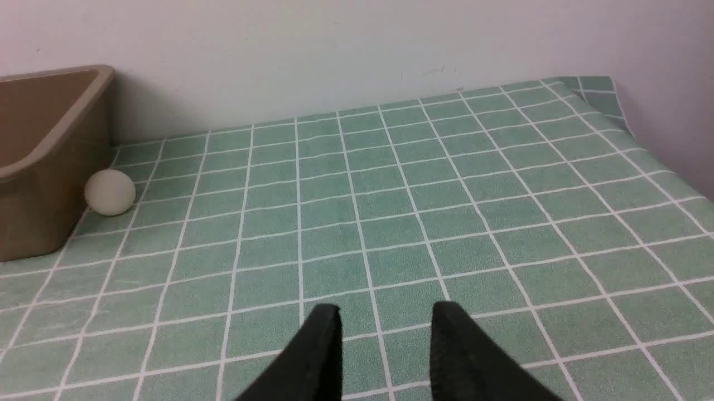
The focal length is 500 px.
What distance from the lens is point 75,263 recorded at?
0.400 metres

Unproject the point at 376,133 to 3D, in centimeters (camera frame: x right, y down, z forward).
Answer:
(0.9, -8.0, 53.3)

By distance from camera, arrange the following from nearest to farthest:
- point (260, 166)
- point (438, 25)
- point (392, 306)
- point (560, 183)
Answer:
point (392, 306), point (560, 183), point (260, 166), point (438, 25)

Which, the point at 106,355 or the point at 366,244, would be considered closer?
the point at 106,355

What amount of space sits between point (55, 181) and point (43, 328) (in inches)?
4.69

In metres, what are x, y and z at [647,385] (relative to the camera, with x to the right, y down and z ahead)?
(0.148, 0.094, 0.269)

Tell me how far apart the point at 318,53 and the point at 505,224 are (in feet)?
0.961

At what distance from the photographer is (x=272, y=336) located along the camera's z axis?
1.050ft

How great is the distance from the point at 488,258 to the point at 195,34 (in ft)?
1.238

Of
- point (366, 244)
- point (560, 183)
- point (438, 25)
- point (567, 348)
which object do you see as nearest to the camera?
point (567, 348)

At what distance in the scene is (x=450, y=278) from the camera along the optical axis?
348 mm

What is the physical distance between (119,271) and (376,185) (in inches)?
8.60

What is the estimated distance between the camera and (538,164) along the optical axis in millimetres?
455

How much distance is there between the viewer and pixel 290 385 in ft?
0.266

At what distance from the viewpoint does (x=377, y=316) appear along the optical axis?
326 mm

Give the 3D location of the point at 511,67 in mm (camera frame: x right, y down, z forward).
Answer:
(170, -168, 599)

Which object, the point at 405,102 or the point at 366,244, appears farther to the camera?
the point at 405,102

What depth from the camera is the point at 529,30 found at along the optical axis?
1.888 ft

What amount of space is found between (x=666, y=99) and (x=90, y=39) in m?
0.682

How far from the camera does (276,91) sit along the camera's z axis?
1.876ft

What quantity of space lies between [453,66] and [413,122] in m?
0.096

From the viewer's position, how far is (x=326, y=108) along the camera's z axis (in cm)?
59.3

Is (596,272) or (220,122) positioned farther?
(220,122)
